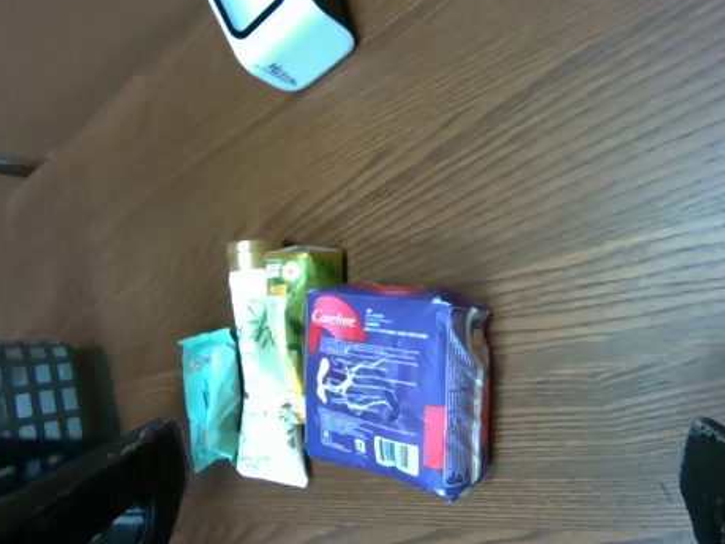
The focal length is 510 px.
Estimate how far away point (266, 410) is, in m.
0.42
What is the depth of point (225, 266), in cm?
52.0
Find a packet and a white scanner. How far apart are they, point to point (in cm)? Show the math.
Packet: pixel (395, 337), depth ≈ 31.6 cm
White scanner: pixel (280, 11), depth ≈ 38.7 cm
Offset across the image ≈ 25.3 cm
Depth offset = 38.7 - 31.6 = 7.1 cm
Total distance = √(offset across the image² + depth offset²) = √(25.3² + 7.1²) = 26.3 cm
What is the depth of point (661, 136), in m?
0.29
